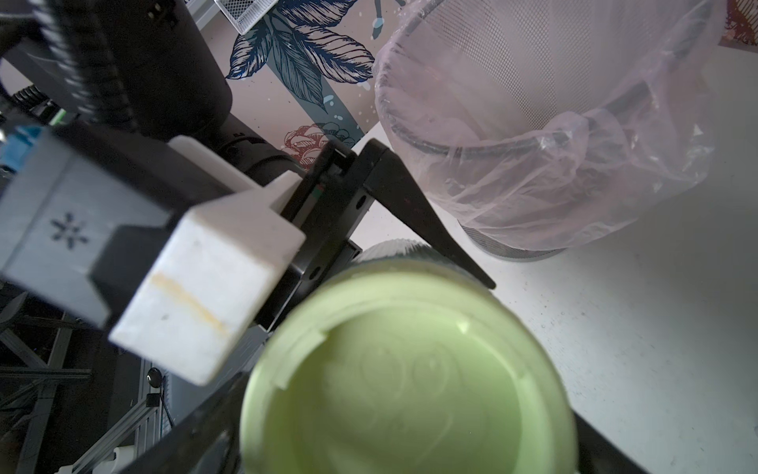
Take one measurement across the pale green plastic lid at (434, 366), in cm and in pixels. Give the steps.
Actual size ≈ 6.7 cm
Edge pixels: (256, 366), (552, 366)
Size in pixels = 552 - 256 = 296 px
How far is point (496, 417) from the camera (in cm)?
6.7
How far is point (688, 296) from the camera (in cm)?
30.2
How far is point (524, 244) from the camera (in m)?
0.26
